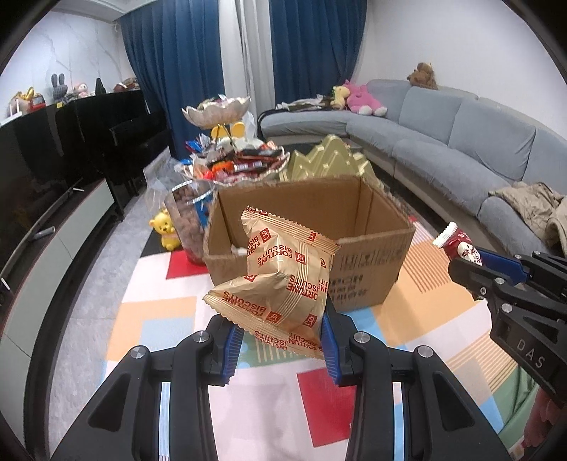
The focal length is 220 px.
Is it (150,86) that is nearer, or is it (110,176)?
(110,176)

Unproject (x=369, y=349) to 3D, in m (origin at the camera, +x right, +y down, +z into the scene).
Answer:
(0.032, 0.039, 0.068)

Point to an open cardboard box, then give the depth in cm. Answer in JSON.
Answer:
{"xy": [369, 269], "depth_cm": 24.5}

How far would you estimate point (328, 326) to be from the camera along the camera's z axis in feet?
0.289

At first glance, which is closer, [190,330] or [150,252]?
[190,330]

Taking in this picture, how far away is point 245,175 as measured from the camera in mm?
483

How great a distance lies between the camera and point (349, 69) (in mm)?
2018

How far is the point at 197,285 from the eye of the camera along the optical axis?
1.215 feet

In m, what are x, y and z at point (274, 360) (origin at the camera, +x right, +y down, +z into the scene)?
(-0.009, 0.158, 0.260)

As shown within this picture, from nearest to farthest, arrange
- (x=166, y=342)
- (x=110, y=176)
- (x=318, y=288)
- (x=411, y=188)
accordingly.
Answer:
(x=318, y=288) → (x=166, y=342) → (x=411, y=188) → (x=110, y=176)

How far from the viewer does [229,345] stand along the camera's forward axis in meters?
0.077

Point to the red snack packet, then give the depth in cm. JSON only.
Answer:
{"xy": [459, 244], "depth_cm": 11.9}

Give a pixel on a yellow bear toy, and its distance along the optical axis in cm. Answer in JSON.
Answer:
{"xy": [165, 230], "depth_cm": 42.6}

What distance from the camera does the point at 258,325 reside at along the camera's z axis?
0.299ft

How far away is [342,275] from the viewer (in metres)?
0.244

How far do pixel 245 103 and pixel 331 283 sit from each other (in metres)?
0.501

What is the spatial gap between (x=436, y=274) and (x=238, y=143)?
78.3 centimetres

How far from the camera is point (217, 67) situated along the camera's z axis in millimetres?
1741

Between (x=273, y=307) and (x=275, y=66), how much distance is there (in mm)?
2752

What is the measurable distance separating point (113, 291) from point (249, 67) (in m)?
2.450
